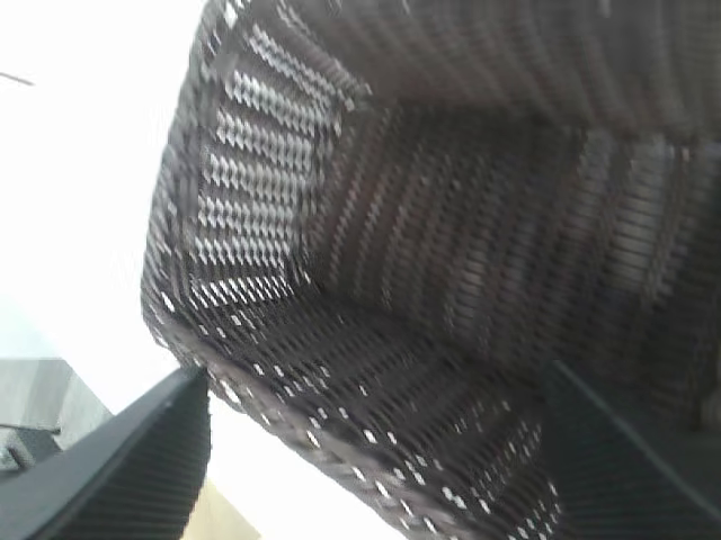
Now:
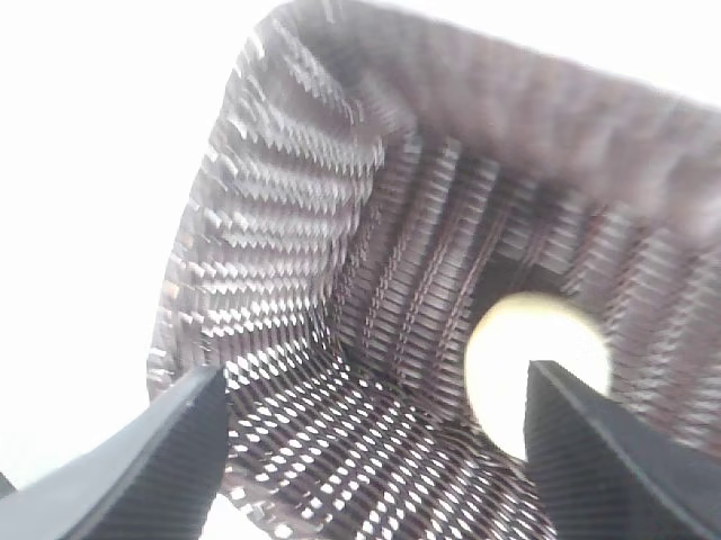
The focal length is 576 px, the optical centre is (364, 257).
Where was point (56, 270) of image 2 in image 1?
[94, 257]
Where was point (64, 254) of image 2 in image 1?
[100, 243]
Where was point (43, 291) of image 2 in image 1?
[83, 277]
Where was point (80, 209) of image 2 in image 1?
[113, 205]
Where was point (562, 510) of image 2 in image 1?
on the gripper
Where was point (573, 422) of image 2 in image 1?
on the gripper
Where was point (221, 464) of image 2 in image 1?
on the gripper
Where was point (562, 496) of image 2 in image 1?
on the gripper
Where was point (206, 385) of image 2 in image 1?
on the gripper
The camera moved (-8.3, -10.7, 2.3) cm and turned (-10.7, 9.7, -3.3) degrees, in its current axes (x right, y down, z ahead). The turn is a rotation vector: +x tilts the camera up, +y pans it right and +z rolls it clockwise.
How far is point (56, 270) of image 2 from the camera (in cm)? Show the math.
Match in image 1: (94, 257)
Lens distortion: small
Corrected for the turn = (94, 257) rotated by (10.7, -9.7, 3.3) degrees = (-41, 121)
Disparity in y = 121 - 270 = -149 px
Pixels from centre = 121 - 257 = -136 px
Depth = (focal length * move down - pixels from centre * move ahead) / disparity = (576 * (-10.7) - (-136) * 2.3) / (-149) = (-6163.2 - (-312.8)) / (-149) = -5850.4 / (-149) = 39.3 cm
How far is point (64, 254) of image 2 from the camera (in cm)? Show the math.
Match in image 1: (100, 243)
Lens distortion: small
Corrected for the turn = (100, 243) rotated by (10.7, -9.7, 3.3) degrees = (-34, 106)
Disparity in y = 106 - 254 = -148 px
Pixels from centre = 106 - 257 = -151 px
Depth = (focal length * move down - pixels from centre * move ahead) / disparity = (576 * (-10.7) - (-151) * 2.3) / (-148) = (-6163.2 - (-347.3)) / (-148) = -5815.9 / (-148) = 39.3 cm
